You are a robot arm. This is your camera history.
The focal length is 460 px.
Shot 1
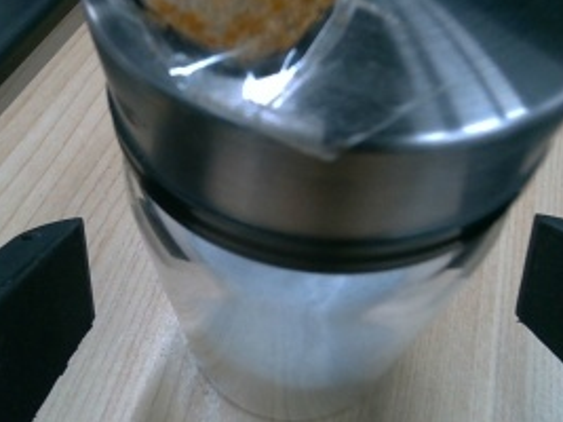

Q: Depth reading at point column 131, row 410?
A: 0.137 m
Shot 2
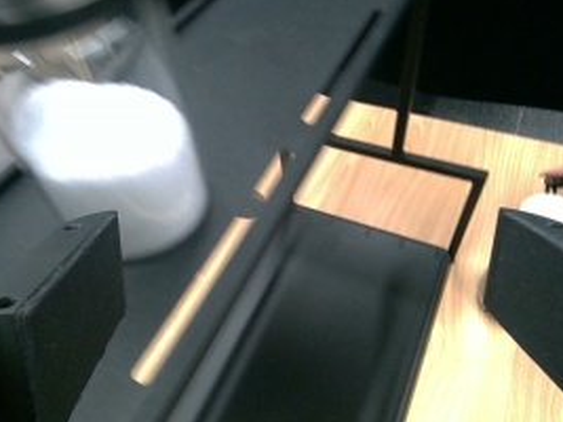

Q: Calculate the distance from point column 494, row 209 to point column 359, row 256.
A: 0.181 m
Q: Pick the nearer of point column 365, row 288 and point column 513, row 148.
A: point column 365, row 288
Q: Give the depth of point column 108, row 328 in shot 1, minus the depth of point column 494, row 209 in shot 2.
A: -0.418 m
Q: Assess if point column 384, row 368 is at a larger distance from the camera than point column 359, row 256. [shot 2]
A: no
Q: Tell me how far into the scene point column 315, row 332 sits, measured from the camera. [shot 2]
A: 0.473 m
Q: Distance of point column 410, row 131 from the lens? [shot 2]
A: 0.673 m
